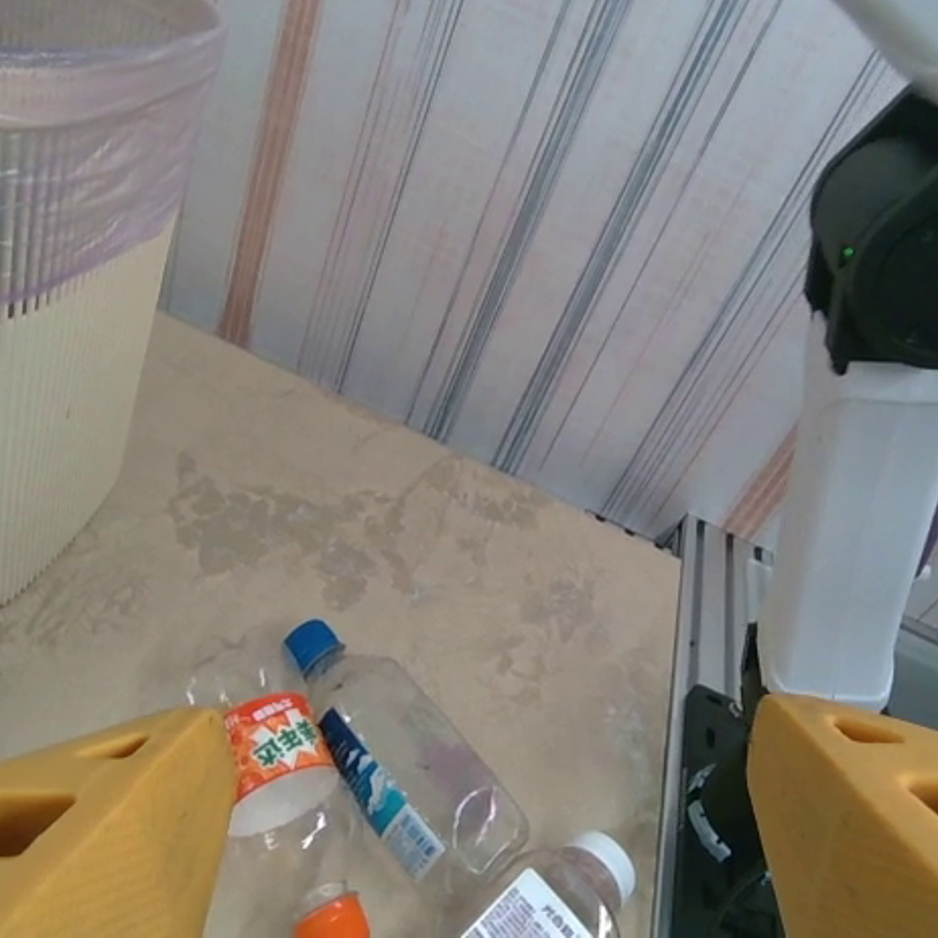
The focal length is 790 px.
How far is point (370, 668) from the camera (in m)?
0.426
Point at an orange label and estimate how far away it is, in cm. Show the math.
Position in the image: (275, 735)
Edges: (255, 702), (282, 774)
Apparent size = sqrt((282 - 255)^2 + (774 - 702)^2) = 77 px
Actual size: about 3.7 cm
Distance from the camera = focal length * actual size / apparent size = 790 * 3.7 / 77 = 38.0 cm
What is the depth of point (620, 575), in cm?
65.1
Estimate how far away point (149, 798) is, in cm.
7.3
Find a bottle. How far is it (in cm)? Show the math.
Position in the image: (429, 796)
Edges: (300, 628), (490, 877)
Apparent size = sqrt((490 - 300)^2 + (877 - 628)^2) = 313 px
Actual size: about 16.3 cm
Distance from the camera = focal length * actual size / apparent size = 790 * 16.3 / 313 = 41.1 cm
